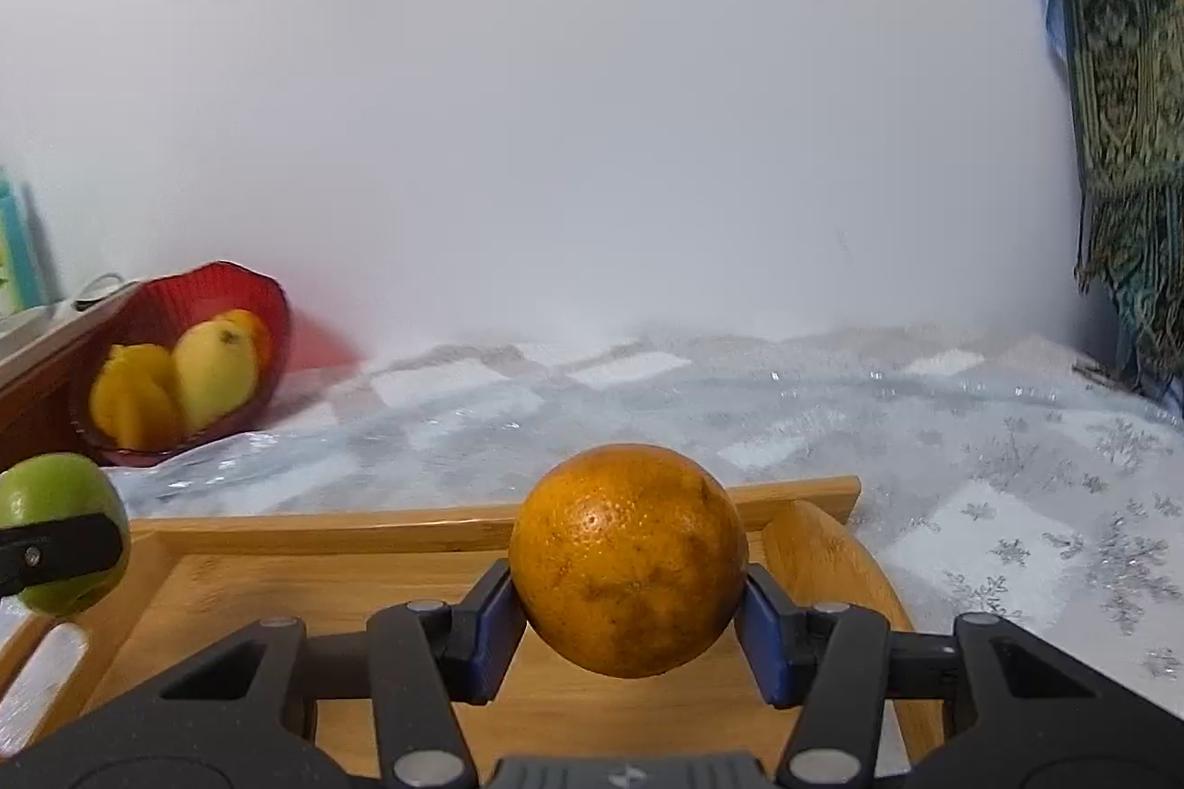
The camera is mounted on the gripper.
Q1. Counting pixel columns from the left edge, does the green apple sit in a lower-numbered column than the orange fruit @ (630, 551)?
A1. Yes

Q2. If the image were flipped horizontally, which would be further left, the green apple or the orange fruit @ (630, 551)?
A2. The orange fruit

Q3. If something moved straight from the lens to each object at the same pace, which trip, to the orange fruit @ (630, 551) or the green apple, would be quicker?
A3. The orange fruit

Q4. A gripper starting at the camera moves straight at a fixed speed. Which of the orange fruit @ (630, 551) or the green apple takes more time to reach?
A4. The green apple

